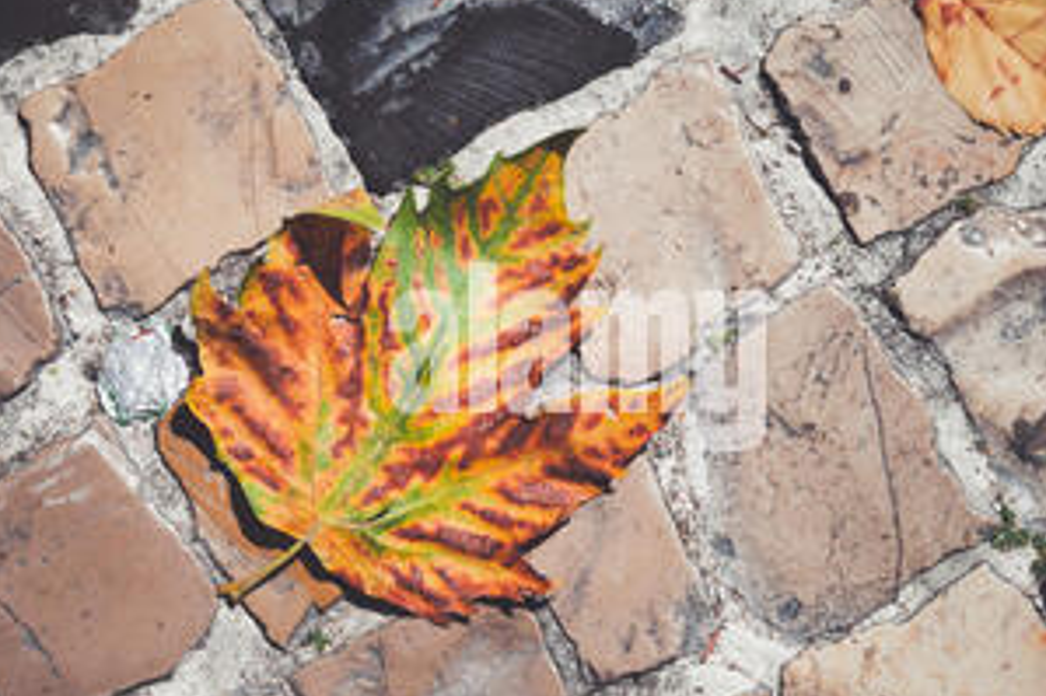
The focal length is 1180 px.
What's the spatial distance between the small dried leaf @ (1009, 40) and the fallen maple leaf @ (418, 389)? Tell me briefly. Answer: Close to 206 mm.
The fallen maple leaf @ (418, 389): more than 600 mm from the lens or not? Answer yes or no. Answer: no
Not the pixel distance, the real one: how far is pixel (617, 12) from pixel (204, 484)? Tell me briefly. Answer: I get 191 mm.
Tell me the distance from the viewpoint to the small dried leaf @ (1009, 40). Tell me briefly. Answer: I'd estimate 355 mm.
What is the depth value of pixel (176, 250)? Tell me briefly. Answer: I'd say 360 mm.
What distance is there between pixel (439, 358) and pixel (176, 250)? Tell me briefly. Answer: Just about 92 mm.
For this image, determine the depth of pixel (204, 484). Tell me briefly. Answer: That's 362 mm.
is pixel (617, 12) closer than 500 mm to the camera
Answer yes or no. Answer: yes
